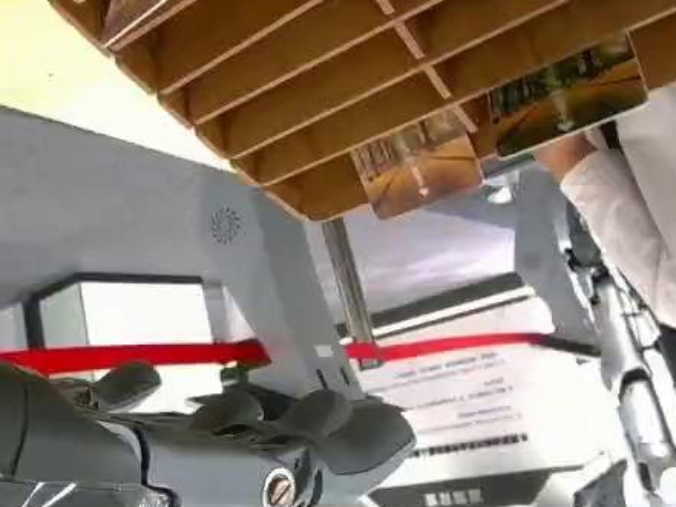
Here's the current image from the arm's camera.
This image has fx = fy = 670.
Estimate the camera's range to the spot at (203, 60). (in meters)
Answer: 0.26
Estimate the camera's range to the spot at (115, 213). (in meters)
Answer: 2.71
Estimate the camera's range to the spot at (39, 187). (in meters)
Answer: 2.27
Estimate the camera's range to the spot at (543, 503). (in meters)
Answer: 7.33
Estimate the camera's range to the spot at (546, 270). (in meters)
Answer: 3.54
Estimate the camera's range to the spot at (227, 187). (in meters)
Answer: 1.59
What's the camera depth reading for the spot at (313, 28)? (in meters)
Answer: 0.27
